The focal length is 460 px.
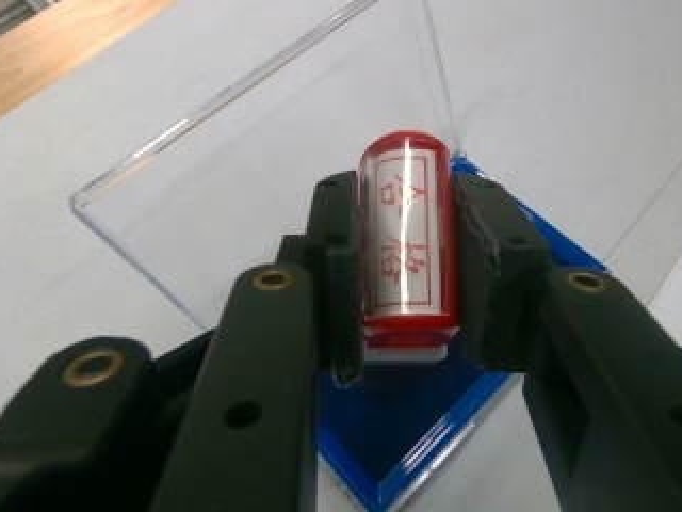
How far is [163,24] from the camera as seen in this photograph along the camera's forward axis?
0.983 feet

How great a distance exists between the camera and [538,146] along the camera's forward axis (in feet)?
0.751

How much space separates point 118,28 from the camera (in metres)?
0.336

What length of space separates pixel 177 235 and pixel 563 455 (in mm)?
146

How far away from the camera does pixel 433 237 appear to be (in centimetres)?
10.0

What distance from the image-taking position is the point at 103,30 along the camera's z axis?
0.337 m

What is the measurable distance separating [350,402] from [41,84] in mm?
298

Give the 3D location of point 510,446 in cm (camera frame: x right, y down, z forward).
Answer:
(6.6, 7.4, 17.4)

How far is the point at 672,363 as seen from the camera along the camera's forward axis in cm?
5.9

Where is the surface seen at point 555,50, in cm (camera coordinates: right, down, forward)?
(12.2, -11.7, 25.4)

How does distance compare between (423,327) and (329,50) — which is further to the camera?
(329,50)

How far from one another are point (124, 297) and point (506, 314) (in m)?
0.188

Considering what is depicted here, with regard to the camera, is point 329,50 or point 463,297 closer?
point 463,297

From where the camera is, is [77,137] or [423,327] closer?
[423,327]

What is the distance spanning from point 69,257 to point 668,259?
280 millimetres

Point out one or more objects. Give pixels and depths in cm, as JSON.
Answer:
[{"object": "red-and-white cylindrical stamp", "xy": [408, 240], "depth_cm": 10.0}]

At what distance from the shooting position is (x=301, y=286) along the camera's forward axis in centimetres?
7.9

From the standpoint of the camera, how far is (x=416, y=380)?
0.175 m
